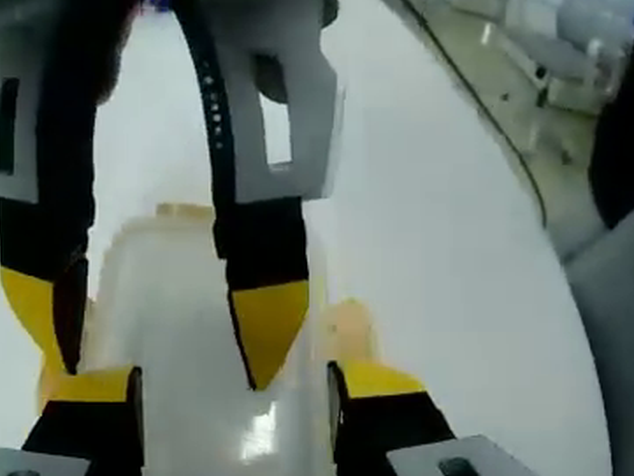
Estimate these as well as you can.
Operator: How far into the scene is point x=192, y=452, counting from the camera, in cm? Round it.
Robot: 17 cm
Operator: Quick one: depth of point x=288, y=83, in cm? Round it.
Robot: 8 cm
Operator: Does point x=413, y=238 lie farther from the camera than point x=353, y=115?
Robot: no
Operator: Tell me the distance between the camera and point x=295, y=457. Report lengths in cm. Round it.
Robot: 18 cm
Operator: How far are point x=213, y=27 and point x=192, y=452 from each other, in cm? Round it.
Robot: 20 cm
Operator: What's the as-the-crow-flies distance from point x=427, y=116 to point x=295, y=457, in cm? Round it.
Robot: 35 cm
Operator: From the camera, how far is point x=213, y=27, in cm? Round it.
Robot: 7 cm
Operator: Now find how far point x=413, y=238 is from point x=288, y=83. Report lengths in cm. Round it.
Robot: 22 cm
